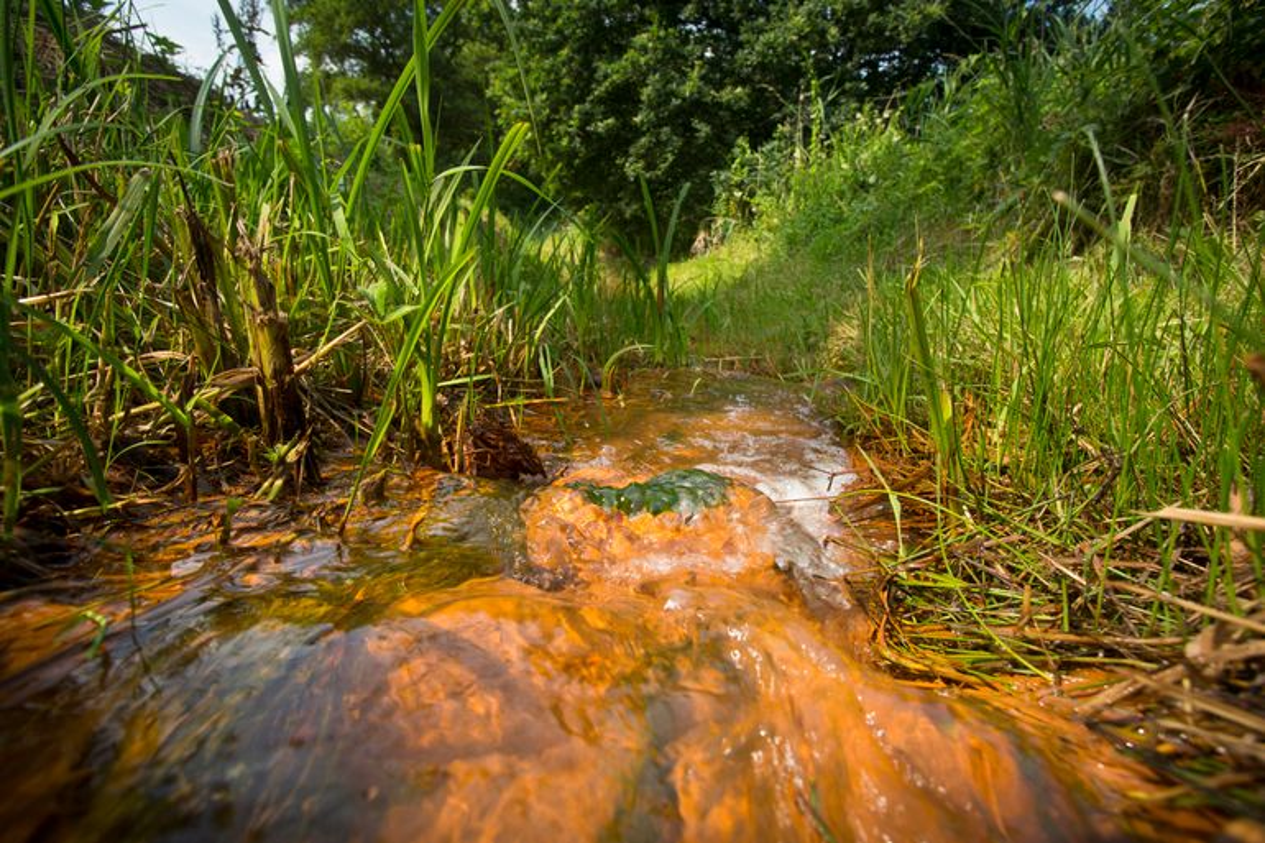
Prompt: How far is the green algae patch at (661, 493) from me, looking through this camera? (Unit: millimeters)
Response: The green algae patch at (661, 493) appears at a camera distance of 717 mm.

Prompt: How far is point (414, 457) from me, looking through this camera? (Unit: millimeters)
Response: Point (414, 457) appears at a camera distance of 782 mm.

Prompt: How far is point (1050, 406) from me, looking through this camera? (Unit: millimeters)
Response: Point (1050, 406) appears at a camera distance of 696 mm.

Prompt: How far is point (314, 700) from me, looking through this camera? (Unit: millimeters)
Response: Point (314, 700) appears at a camera distance of 394 mm.

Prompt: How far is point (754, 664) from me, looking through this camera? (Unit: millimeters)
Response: Point (754, 664) appears at a camera distance of 475 mm.

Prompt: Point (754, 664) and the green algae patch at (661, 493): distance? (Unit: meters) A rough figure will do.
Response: As the crow flies, point (754, 664) to the green algae patch at (661, 493) is 0.27 m.

